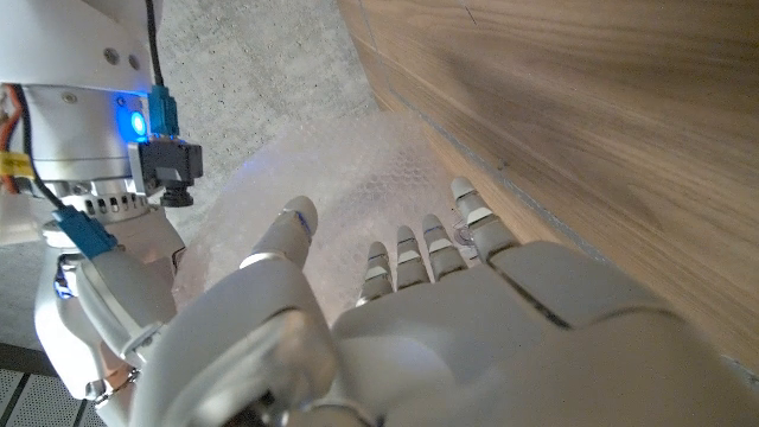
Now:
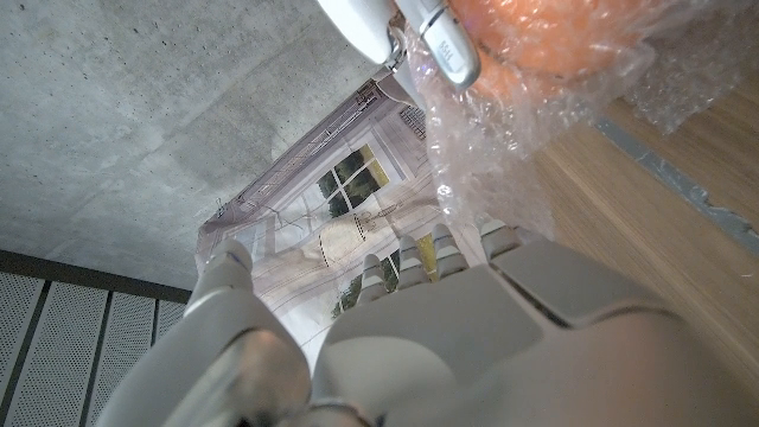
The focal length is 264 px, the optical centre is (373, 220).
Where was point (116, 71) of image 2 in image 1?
hidden
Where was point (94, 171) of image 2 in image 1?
hidden
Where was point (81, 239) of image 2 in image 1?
hidden
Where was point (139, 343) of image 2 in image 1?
out of view
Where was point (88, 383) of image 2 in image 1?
out of view
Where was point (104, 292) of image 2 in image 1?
hidden
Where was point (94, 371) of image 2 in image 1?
out of view
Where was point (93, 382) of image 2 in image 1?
out of view
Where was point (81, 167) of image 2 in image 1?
hidden
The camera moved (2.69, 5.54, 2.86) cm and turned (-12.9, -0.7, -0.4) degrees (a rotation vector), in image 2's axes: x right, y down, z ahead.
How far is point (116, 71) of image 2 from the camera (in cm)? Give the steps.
Same point in image 1: hidden, so can't triangulate
Depth ≈ 70.3 cm
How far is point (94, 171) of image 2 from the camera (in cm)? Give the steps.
Same point in image 1: hidden, so can't triangulate
Depth ≈ 86.5 cm
